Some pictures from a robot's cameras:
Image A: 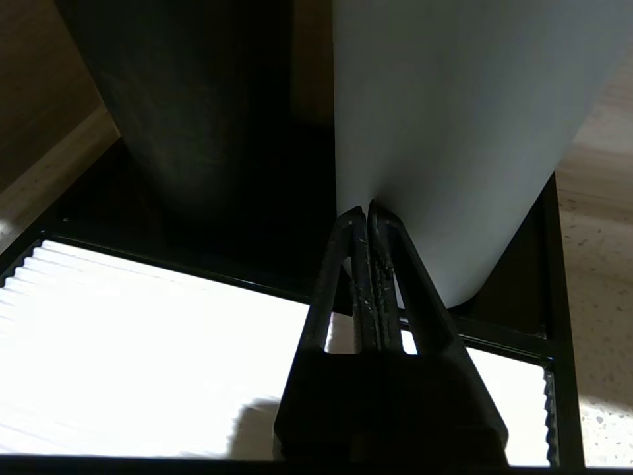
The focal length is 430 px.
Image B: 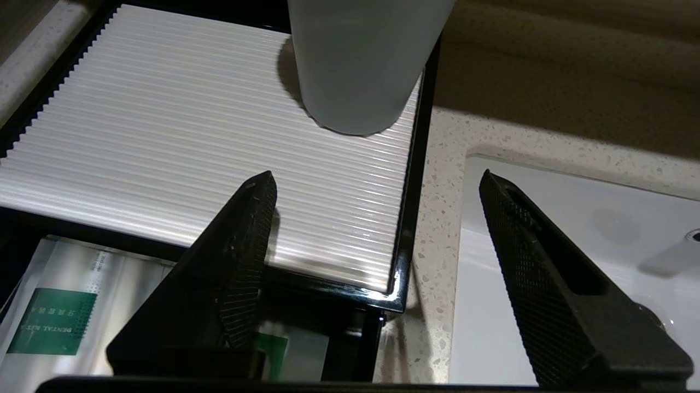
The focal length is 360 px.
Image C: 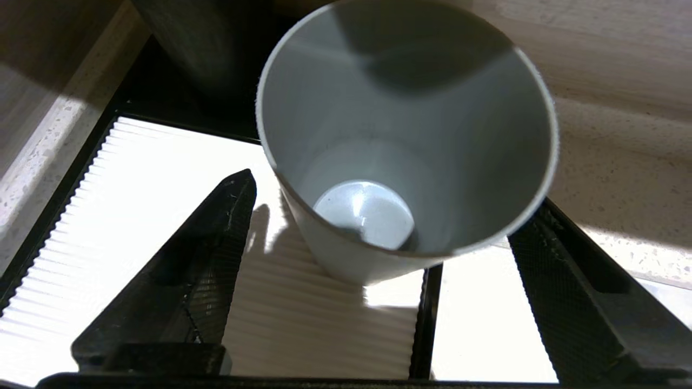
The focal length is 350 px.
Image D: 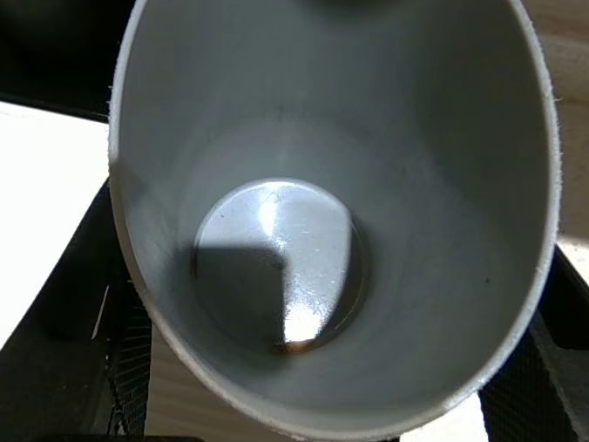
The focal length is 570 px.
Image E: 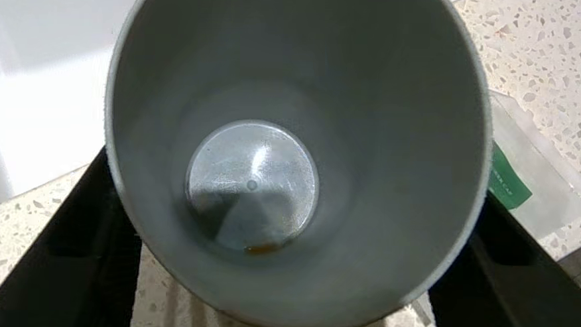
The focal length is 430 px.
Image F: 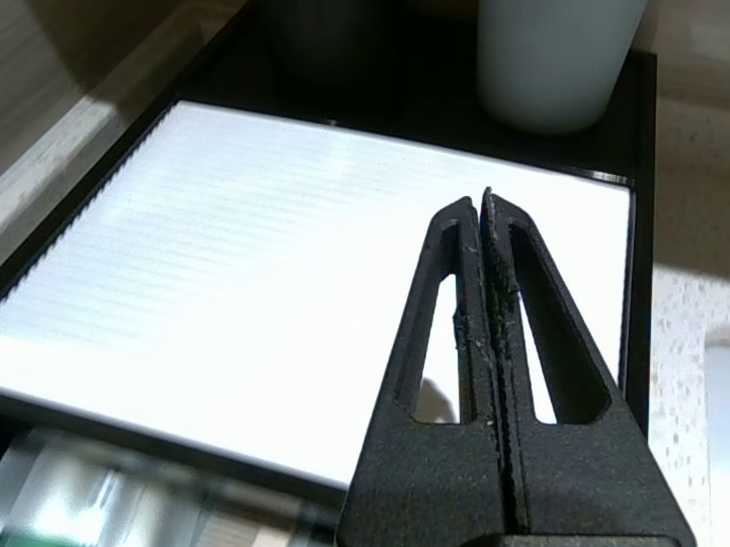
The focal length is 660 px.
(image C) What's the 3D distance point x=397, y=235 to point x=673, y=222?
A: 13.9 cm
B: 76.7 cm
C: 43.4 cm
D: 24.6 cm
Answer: D
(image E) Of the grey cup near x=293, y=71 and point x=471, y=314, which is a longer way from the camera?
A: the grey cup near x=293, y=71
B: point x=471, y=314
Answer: A
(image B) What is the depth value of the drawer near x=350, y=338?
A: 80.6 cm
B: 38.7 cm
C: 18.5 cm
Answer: C
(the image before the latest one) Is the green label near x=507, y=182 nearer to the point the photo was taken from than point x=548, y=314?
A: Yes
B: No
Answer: B
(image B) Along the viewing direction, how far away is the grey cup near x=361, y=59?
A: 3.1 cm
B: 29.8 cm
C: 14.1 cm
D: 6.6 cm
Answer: C
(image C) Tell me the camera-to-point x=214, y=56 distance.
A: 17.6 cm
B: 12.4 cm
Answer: A
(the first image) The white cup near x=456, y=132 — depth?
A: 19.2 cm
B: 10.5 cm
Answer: B
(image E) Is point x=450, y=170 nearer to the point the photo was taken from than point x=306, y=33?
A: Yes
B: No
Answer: A
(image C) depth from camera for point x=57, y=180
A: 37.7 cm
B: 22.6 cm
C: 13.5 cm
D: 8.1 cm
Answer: B
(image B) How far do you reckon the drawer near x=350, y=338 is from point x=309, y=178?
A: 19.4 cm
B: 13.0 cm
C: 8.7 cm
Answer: C
